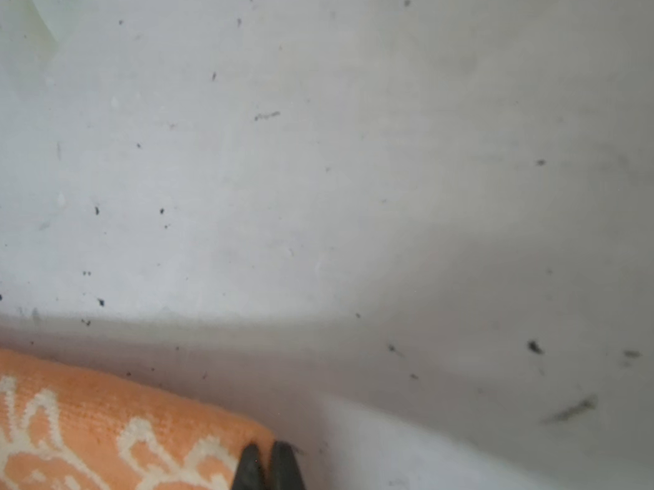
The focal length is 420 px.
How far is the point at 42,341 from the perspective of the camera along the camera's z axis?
0.142 m

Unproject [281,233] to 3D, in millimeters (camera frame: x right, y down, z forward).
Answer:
(-13, -3, 113)

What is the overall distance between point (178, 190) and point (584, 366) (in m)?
0.107

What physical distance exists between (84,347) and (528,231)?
0.138m

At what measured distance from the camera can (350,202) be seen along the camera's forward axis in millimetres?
107

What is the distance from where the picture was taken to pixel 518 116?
0.095 meters

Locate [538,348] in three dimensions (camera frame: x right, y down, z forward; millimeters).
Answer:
(45, 21, 100)

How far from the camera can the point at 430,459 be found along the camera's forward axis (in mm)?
110

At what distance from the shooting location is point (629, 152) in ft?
0.301

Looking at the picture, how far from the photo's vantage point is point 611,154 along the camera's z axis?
0.303ft

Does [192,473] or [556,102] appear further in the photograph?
[192,473]

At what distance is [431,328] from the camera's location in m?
0.106

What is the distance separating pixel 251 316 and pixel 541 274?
0.234ft

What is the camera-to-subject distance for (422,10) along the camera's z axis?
0.320 feet

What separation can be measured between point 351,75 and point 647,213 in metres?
0.066

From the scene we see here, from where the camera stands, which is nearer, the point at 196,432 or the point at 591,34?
the point at 591,34

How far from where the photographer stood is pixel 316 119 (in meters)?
0.107

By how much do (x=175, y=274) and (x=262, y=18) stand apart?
0.072 m

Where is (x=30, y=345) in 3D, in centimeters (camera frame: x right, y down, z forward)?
(-11.1, 3.5, 14.4)

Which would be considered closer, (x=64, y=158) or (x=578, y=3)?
(x=578, y=3)

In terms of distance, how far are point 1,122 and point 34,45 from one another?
30 mm
